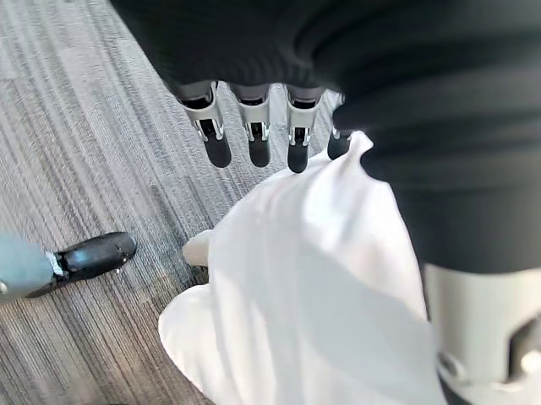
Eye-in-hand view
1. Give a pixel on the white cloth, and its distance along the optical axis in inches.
(304, 279), 6.3 inches
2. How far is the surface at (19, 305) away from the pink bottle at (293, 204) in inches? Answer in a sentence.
There isn't a pink bottle in this view.
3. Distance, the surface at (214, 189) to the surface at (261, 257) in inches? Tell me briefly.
~17.3 inches
